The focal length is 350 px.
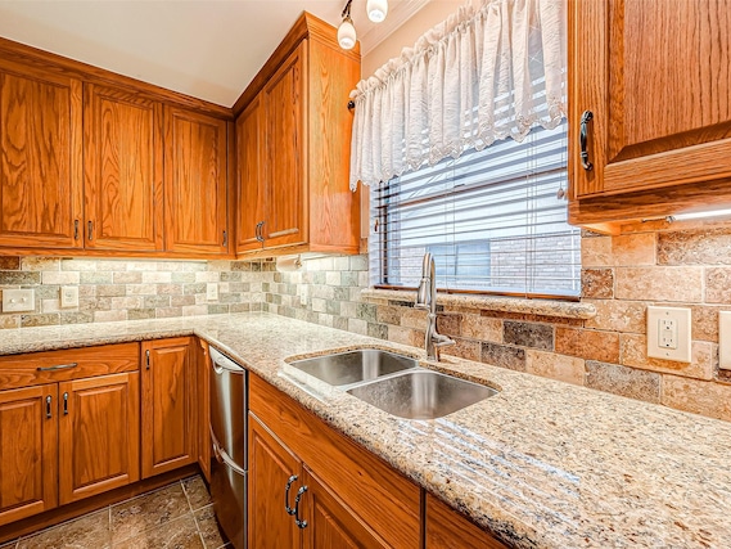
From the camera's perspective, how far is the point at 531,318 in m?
1.10

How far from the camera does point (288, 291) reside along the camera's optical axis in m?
2.49

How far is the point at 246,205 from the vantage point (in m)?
2.31

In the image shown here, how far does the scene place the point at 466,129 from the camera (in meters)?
1.17

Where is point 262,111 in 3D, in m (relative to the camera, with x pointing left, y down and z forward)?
(0.59, -0.94, 2.03)

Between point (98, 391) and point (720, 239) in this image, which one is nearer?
point (720, 239)

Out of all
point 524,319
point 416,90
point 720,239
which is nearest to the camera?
point 720,239

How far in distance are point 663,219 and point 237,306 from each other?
264cm

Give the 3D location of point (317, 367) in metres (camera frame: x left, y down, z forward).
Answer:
(0.19, 0.37, 1.43)

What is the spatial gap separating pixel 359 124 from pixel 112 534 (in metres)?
2.25

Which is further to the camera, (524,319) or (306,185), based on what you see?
(306,185)

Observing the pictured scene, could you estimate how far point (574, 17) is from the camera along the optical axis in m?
0.68

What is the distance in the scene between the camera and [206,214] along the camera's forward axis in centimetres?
242

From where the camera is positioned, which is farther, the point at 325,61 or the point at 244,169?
the point at 244,169

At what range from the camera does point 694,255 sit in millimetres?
785

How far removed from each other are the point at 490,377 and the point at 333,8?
1652 mm

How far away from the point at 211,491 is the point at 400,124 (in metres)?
1.99

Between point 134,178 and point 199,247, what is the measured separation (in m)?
0.54

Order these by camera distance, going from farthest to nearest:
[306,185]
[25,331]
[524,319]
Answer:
[25,331], [306,185], [524,319]

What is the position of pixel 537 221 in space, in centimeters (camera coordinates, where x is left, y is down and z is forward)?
(-57, -18, 114)

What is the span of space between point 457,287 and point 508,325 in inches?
11.2

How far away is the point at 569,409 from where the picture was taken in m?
0.83

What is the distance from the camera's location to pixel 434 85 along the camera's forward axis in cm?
127
